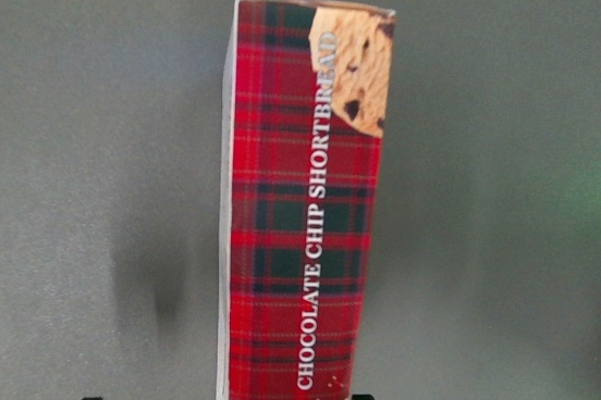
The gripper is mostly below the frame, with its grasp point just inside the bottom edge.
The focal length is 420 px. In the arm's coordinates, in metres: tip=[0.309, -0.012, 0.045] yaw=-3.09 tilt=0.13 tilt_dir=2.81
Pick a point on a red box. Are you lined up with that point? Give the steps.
Red box: at (303, 278)
Going straight down, the gripper lands at: (224, 397)
Error right in the picture: about 0.019 m
Error up in the picture: about 0.059 m
Picture right, in the arm's axes = (cos(yaw), sin(yaw)) = (cos(-3.09), sin(-3.09)) = (-0.999, -0.052)
Picture up, in the arm's axes = (-sin(yaw), cos(yaw)) = (0.052, -0.999)
Move = error right * picture right + error up * picture up = 0.019 * (-0.999, -0.052) + 0.059 * (0.052, -0.999) = (-0.016, -0.060) m
New position = tip + move = (0.309, -0.012) + (-0.016, -0.060) = (0.293, -0.072) m
Distance to move = sqrt((-0.016)^2 + (-0.060)^2) = 0.062 m
Lined up (within 0.02 m)? 0.062 >= 0.02, so no
